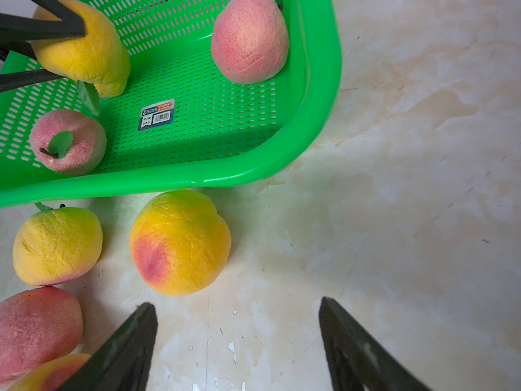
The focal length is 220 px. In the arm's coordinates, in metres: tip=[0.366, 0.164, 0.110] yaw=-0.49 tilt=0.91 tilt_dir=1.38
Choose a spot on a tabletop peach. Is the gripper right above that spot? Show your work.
Tabletop peach: pixel (179, 241)
Where the gripper would land: (280, 302)
Gap right in the picture: about -0.055 m
Gap up in the picture: about 0.037 m
Picture right, in the arm's axes = (cos(yaw), sin(yaw)) = (cos(-0.49), sin(-0.49)) = (0.882, -0.471)
Picture up, in the arm's axes = (-sin(yaw), cos(yaw)) = (0.471, 0.882)
Move = gap right * picture right + gap up * picture up = -0.055 * (0.882, -0.471) + 0.037 * (0.471, 0.882) = (-0.031, 0.059) m
New position = tip + move = (0.366, 0.164) + (-0.031, 0.059) = (0.335, 0.223) m
Length of the move = sqrt((-0.031)^2 + 0.059^2) = 0.067 m
Lined up (within 0.02 m)? 0.067 >= 0.02, so no
